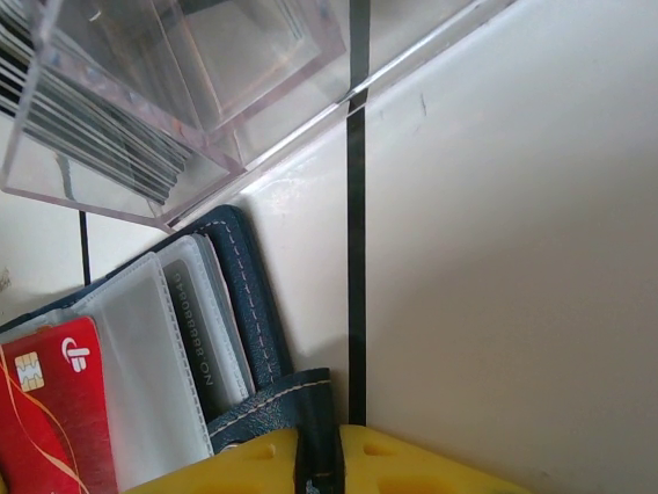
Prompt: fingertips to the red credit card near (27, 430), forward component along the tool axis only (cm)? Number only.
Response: 3.2

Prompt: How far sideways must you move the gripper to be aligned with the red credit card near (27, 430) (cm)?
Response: left by 8.5

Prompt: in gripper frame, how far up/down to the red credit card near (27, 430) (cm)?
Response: down by 2.6

